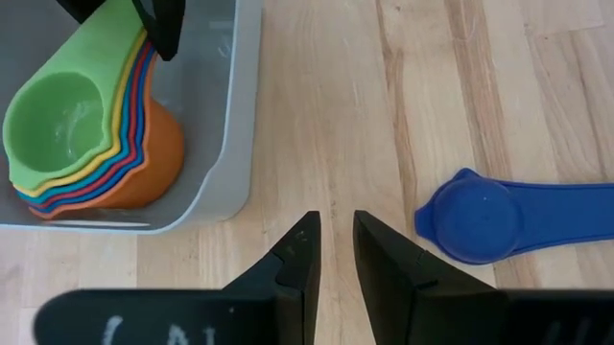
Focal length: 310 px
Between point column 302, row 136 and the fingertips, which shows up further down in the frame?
the fingertips
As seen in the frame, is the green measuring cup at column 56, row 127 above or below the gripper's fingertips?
above
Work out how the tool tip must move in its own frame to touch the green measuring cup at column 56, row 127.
15.0 cm to the left, 2.2 cm up and 7.1 cm forward
